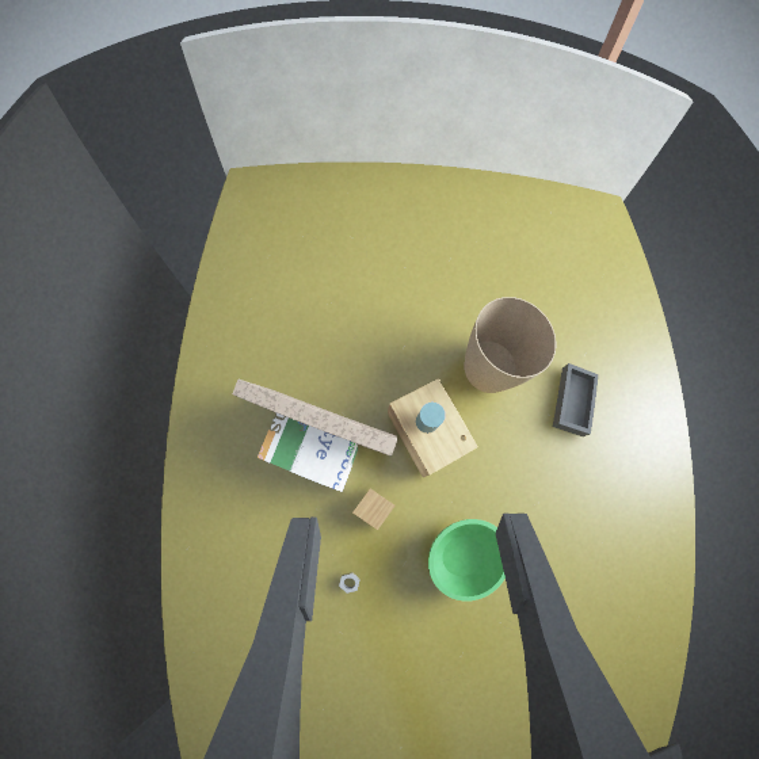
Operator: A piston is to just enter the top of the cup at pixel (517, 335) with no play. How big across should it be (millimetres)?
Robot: around 84 millimetres
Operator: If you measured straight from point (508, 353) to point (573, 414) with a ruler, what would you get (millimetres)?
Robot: around 111 millimetres
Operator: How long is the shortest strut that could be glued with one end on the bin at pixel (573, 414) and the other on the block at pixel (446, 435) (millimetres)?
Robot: around 112 millimetres
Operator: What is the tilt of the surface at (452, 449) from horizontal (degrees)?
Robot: around 0°
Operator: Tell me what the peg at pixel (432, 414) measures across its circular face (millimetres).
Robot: around 24 millimetres
